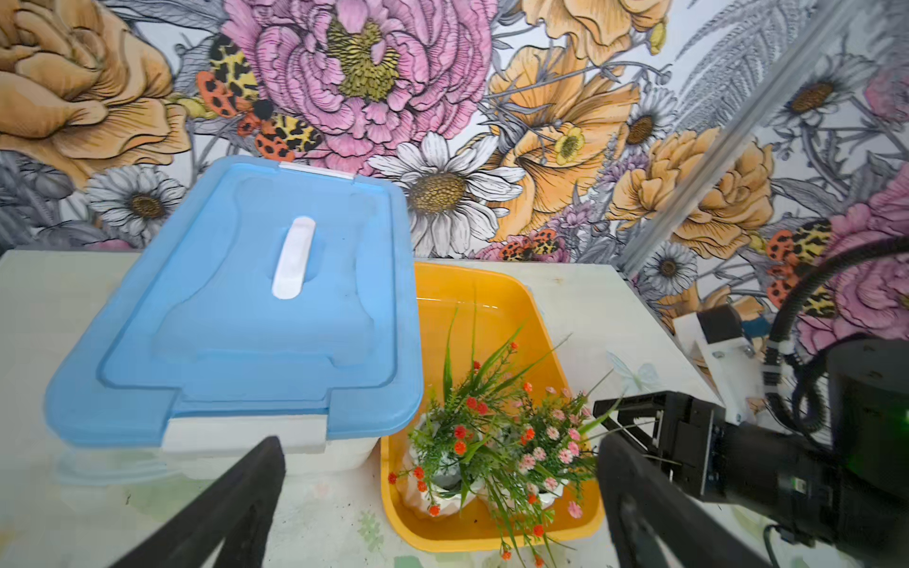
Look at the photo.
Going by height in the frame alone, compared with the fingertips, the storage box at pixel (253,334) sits higher.
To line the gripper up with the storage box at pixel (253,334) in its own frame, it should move 151 millimeters to the left and 65 millimeters down.
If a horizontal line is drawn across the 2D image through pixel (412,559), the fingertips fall above it.
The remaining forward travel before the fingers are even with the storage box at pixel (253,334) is 143 millimeters.
